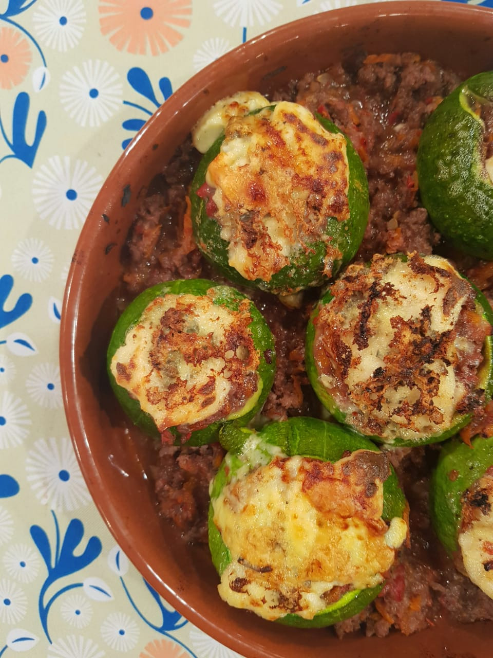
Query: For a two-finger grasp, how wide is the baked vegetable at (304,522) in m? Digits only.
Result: 0.078
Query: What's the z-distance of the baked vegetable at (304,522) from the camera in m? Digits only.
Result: 0.252
